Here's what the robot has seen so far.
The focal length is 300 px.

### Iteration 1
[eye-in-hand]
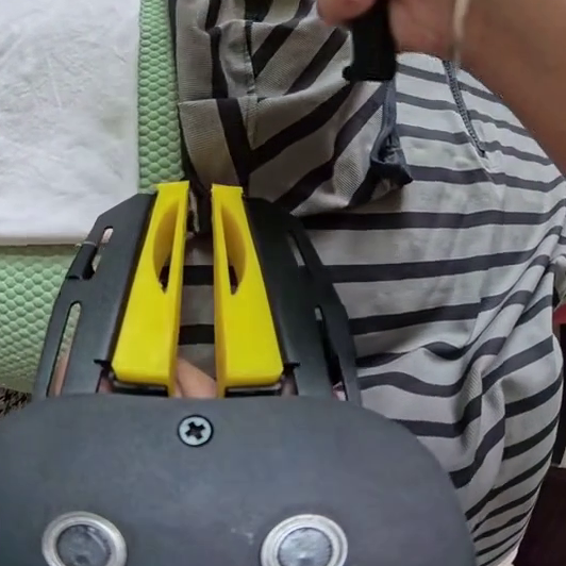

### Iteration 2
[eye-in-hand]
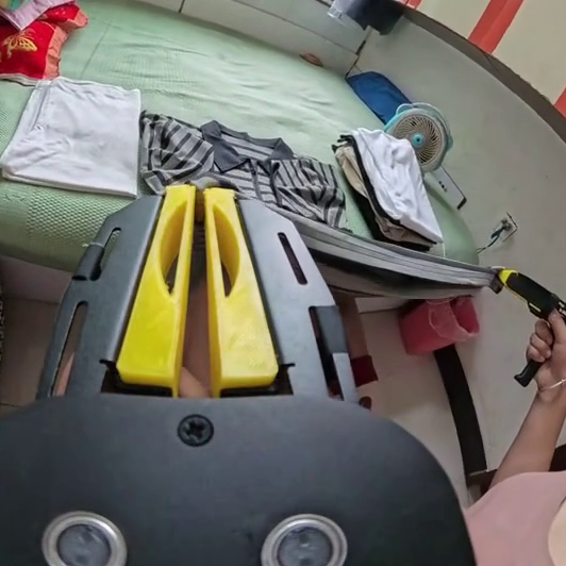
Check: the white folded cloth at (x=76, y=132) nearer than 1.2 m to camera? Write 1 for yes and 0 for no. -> 1
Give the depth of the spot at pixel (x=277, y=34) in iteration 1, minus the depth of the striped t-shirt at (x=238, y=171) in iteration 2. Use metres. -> -0.569 m
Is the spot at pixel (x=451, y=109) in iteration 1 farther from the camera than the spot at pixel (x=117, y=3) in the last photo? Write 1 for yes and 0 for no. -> 0
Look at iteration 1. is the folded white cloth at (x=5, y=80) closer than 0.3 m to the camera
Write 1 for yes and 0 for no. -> 1
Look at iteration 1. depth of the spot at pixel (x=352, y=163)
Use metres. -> 0.204 m
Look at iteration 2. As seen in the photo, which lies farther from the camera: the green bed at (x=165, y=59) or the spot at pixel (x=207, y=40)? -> the spot at pixel (x=207, y=40)
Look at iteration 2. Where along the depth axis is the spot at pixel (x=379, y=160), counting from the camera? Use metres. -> 0.898 m
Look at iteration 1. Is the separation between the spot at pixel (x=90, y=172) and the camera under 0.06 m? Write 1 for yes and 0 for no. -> 0
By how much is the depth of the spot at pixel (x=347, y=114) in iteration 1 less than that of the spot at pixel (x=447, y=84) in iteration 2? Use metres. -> 1.255 m
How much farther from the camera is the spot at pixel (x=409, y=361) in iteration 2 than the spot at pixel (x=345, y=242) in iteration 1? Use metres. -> 1.352 m
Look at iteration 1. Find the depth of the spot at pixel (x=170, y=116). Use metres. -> 0.170 m
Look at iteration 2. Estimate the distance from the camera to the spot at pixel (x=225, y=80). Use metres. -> 0.983 m
